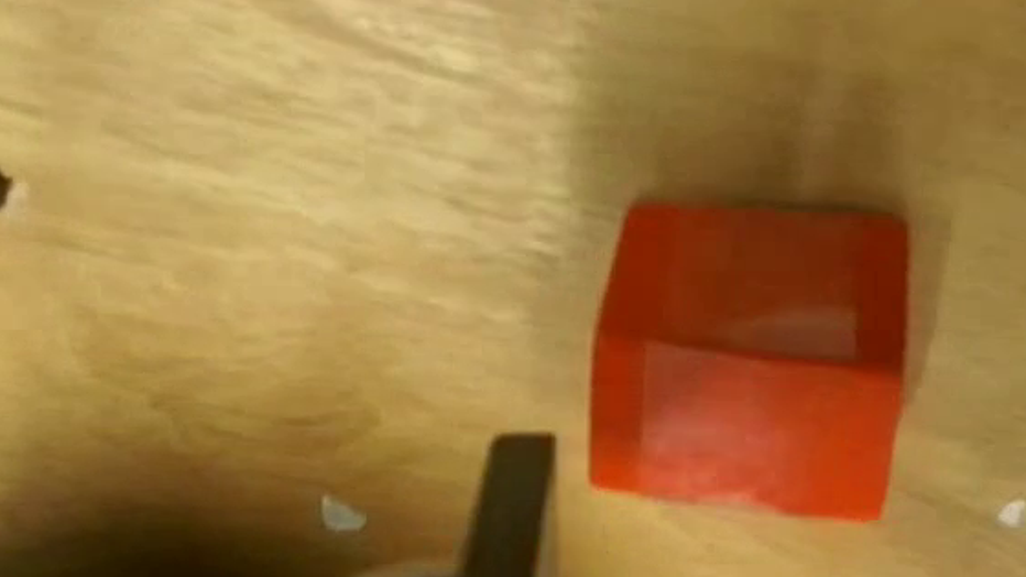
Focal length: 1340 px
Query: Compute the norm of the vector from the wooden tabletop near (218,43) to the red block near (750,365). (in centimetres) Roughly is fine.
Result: 9
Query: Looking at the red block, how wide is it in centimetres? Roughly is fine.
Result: 4
